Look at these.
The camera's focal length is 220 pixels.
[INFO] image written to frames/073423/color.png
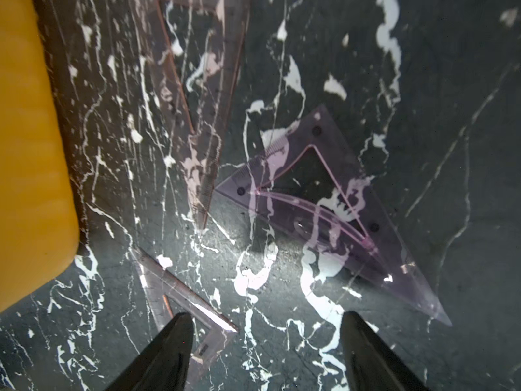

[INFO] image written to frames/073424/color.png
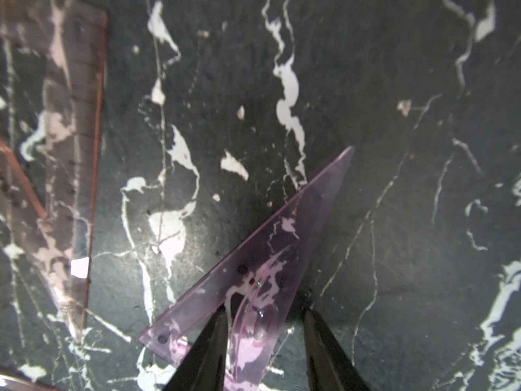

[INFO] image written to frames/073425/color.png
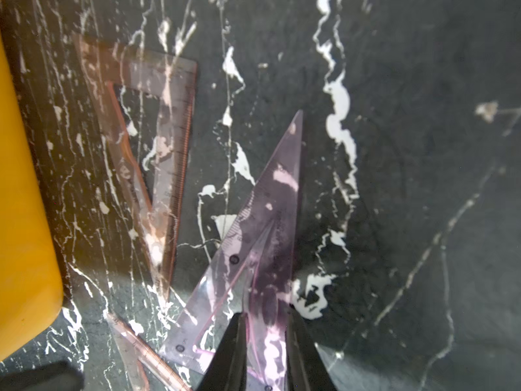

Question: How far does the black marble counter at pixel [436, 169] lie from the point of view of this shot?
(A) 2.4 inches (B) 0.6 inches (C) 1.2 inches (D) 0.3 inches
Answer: A

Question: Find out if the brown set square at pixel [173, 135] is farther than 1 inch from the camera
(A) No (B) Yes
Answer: B

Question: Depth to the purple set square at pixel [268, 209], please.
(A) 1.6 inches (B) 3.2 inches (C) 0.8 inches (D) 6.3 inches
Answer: B

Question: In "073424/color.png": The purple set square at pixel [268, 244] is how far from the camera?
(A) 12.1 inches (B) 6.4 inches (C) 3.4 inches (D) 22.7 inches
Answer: C

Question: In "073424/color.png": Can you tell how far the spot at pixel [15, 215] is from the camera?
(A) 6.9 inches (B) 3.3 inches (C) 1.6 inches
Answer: B

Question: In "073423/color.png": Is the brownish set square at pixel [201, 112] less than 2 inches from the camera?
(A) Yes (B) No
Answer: B

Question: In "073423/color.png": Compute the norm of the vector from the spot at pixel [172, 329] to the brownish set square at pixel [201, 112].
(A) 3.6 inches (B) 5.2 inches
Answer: A

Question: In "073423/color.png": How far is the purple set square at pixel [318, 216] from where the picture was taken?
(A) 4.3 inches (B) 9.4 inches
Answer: A

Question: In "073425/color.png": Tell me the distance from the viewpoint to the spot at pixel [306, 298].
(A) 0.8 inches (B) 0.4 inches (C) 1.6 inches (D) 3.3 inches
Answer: D

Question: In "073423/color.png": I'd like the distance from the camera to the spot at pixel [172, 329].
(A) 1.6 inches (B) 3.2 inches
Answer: B

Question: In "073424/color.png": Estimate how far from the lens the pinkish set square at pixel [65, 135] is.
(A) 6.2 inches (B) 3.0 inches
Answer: B

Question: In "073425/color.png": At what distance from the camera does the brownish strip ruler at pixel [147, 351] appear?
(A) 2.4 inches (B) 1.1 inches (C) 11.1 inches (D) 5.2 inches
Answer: D

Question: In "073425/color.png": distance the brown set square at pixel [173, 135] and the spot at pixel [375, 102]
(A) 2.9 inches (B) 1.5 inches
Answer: A

